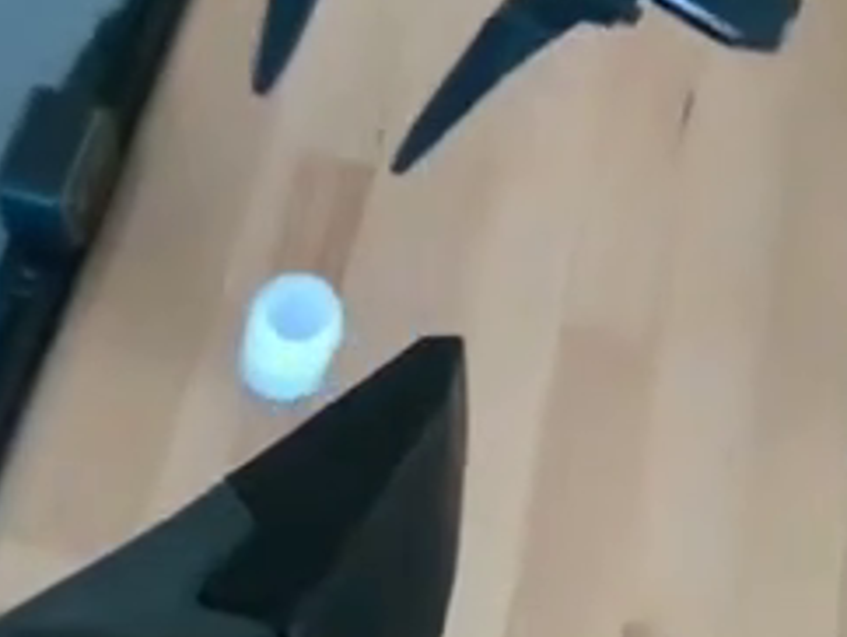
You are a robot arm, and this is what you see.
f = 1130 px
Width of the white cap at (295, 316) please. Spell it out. Three centimetres
